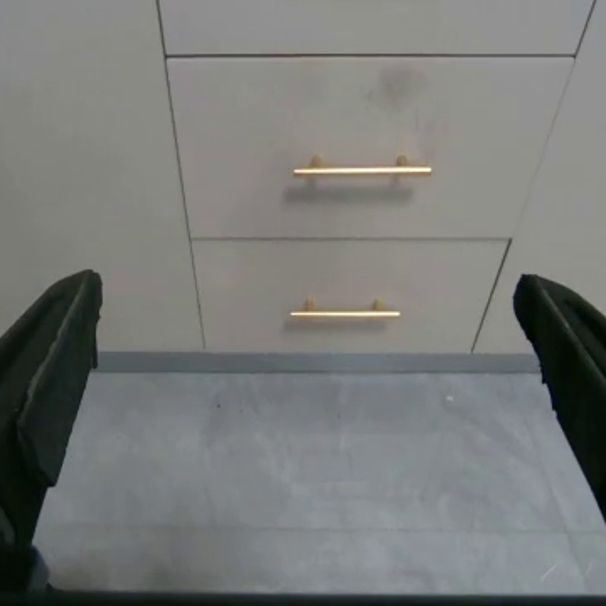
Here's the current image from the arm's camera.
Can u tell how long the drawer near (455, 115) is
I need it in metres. 0.41
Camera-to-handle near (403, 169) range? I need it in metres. 0.63
